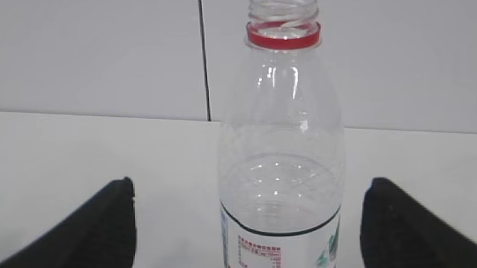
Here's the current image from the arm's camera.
Input: With depth held fixed, what translation aligns the gripper with the bottle at (283, 200)?
Options: right by 1.8 centimetres; up by 4.6 centimetres | right by 1.8 centimetres; down by 4.6 centimetres
Output: right by 1.8 centimetres; down by 4.6 centimetres
Input: How much further along its pointing direction must the tool tip go to reach the level of the bottle at (283, 200)?
Options: 9.9 centimetres | 5.8 centimetres | 3.4 centimetres | 2.0 centimetres
Output: 5.8 centimetres
